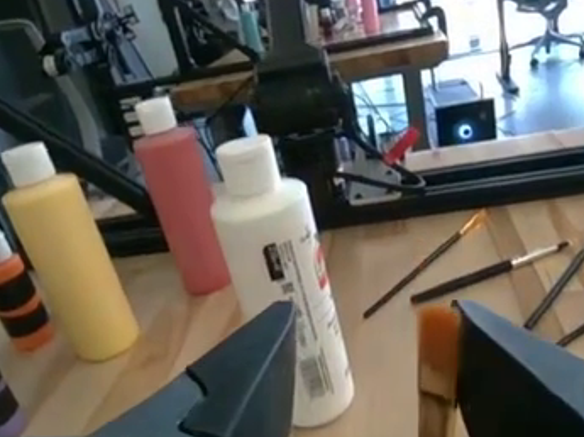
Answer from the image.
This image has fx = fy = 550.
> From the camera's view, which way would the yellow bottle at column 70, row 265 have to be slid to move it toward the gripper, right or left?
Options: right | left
right
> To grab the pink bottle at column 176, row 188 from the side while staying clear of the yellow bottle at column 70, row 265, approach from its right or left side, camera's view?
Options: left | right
right
